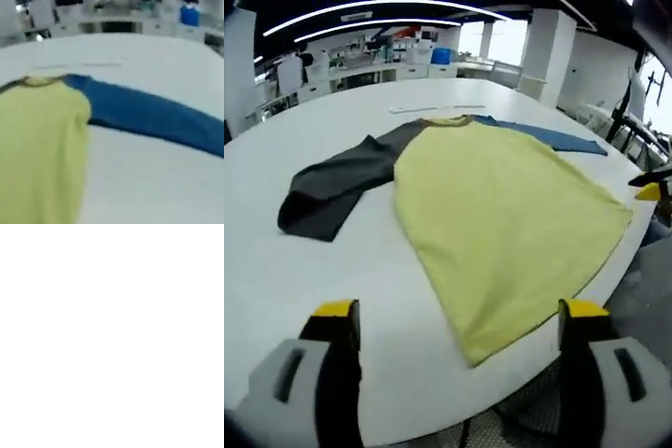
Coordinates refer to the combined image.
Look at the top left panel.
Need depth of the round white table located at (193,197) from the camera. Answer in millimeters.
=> 179 millimeters
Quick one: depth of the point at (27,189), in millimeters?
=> 181 millimeters
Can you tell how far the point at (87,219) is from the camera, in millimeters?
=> 157 millimeters
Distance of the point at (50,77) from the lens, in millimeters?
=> 458 millimeters
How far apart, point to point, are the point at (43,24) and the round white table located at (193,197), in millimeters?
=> 2651 millimeters
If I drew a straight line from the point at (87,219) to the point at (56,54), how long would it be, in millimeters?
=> 658 millimeters
